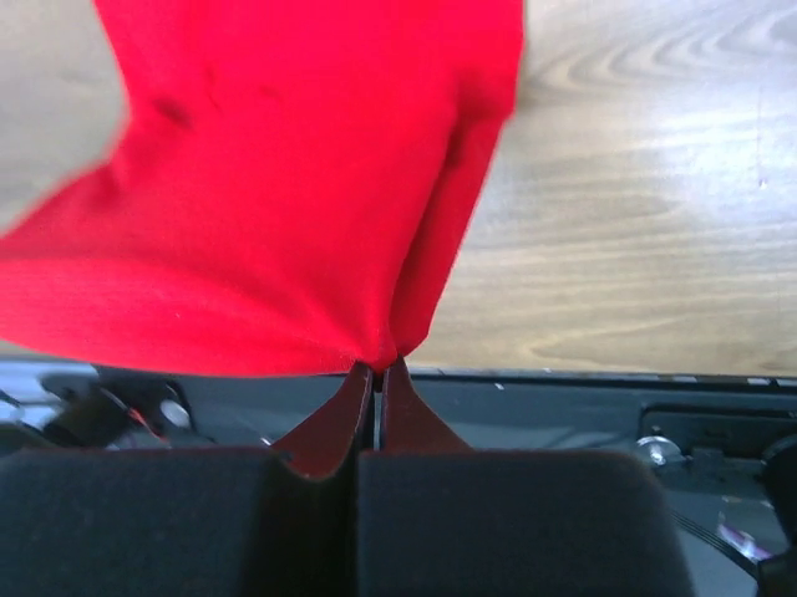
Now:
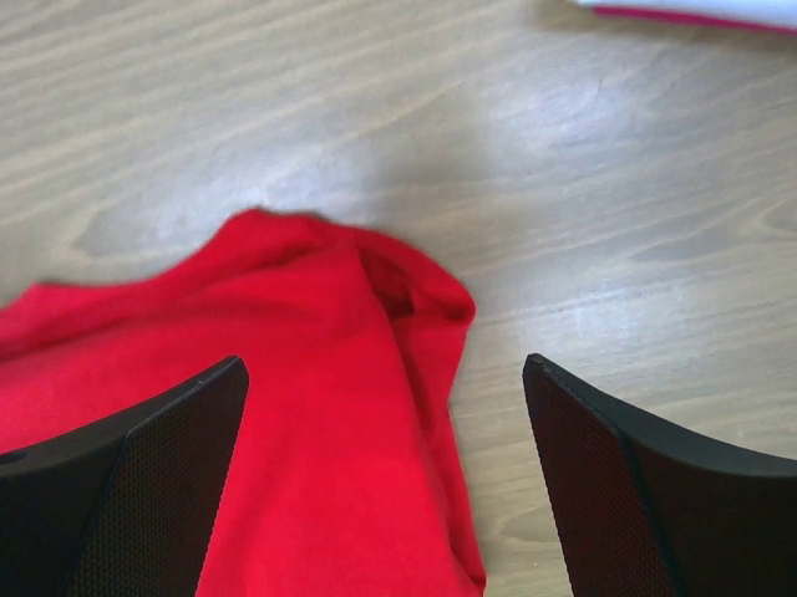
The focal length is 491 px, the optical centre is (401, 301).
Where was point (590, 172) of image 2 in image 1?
out of view
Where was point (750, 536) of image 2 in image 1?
on the gripper
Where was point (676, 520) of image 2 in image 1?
on the gripper
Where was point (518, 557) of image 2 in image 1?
out of view
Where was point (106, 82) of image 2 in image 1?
out of view
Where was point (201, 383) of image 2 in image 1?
on the gripper
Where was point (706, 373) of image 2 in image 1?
out of view
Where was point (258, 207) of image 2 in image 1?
out of view
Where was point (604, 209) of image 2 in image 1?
out of view
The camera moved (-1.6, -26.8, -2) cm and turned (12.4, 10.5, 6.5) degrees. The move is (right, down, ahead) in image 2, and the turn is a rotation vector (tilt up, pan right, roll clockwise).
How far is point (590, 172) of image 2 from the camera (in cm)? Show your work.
Match in image 1: out of view, so can't triangulate
Estimated depth: about 21.5 cm
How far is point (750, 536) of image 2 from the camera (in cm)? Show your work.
Match in image 1: it moves with the camera, so can't triangulate
Estimated depth: about 5.4 cm
